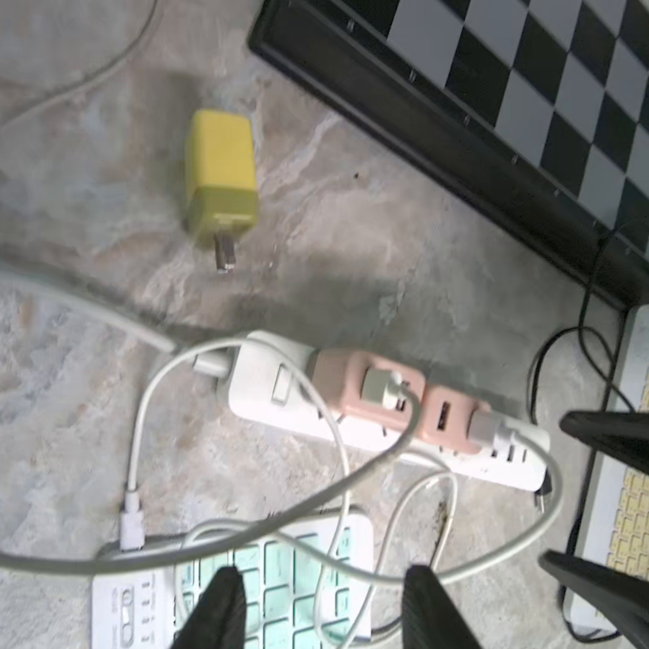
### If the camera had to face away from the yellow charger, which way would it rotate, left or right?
Right

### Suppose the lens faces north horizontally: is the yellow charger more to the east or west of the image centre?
West

